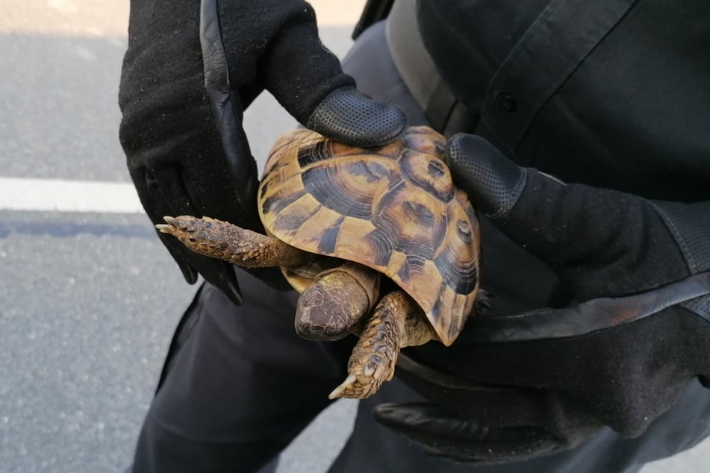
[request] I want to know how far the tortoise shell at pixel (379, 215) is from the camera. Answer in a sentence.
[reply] By my estimate, the tortoise shell at pixel (379, 215) is 437mm from the camera.
